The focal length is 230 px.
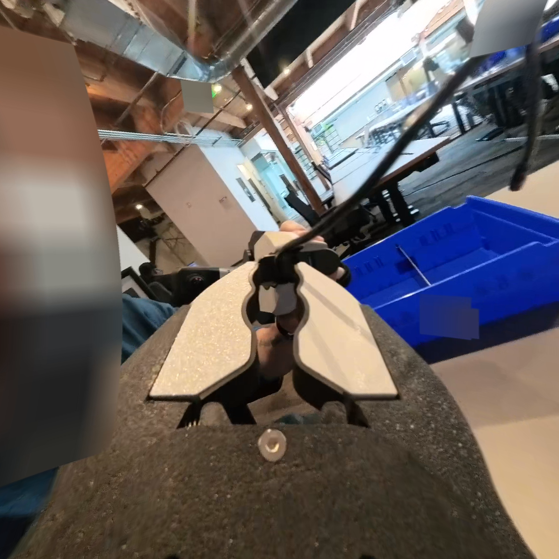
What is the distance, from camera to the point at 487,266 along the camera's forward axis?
281 millimetres

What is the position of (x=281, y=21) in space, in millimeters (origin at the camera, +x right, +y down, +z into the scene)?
(21, -3400, 3089)

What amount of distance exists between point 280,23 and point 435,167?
9.576 feet

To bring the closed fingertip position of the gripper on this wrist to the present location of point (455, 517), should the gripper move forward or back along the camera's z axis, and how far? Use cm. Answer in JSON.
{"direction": "back", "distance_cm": 10.4}

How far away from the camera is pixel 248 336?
80 mm

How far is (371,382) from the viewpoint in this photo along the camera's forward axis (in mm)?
66

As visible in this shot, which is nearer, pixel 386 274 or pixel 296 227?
pixel 296 227

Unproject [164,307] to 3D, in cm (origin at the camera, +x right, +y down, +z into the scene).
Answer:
(-23.4, 5.6, 47.5)

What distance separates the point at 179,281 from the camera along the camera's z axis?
0.250 metres

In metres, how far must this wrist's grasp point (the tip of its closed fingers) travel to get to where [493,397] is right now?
0.298

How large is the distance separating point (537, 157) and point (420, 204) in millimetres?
946

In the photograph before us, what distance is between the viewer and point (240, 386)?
0.071m

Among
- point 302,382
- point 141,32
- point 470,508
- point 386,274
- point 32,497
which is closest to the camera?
point 470,508

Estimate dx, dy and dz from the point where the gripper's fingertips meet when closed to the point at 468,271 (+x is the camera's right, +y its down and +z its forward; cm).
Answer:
(23.3, -0.1, 14.2)

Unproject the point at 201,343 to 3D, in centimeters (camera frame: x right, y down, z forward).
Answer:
(-2.6, 2.1, 7.8)

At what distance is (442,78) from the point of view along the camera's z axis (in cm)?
341.5

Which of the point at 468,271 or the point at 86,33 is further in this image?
the point at 86,33

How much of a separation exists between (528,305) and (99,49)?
3804 millimetres

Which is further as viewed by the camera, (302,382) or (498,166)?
(498,166)

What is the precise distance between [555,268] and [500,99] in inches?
164.09

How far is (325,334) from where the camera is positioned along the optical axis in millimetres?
81

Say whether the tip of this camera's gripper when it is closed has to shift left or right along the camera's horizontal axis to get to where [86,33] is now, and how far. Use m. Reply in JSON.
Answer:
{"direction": "left", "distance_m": 1.347}

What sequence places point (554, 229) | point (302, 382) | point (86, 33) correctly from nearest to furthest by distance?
1. point (302, 382)
2. point (554, 229)
3. point (86, 33)

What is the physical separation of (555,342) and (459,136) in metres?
5.315

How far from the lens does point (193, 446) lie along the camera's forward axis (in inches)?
1.95

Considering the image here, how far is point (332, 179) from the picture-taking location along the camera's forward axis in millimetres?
3254

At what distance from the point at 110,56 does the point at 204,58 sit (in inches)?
44.16
